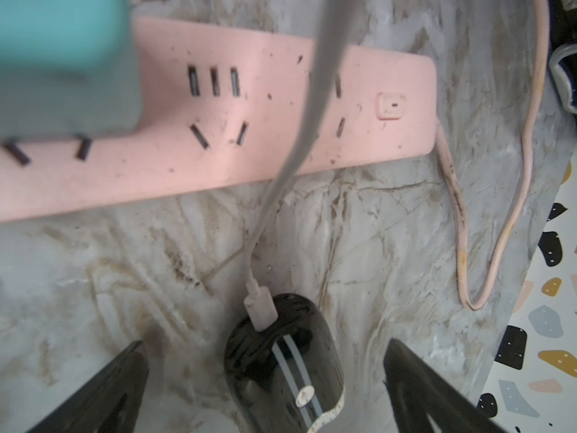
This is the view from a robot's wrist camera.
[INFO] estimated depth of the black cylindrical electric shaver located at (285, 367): 105 mm
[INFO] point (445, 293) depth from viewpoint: 245 mm
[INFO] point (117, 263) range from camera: 89 mm
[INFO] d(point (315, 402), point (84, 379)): 96 mm
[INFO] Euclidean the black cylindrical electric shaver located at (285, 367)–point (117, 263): 80 mm
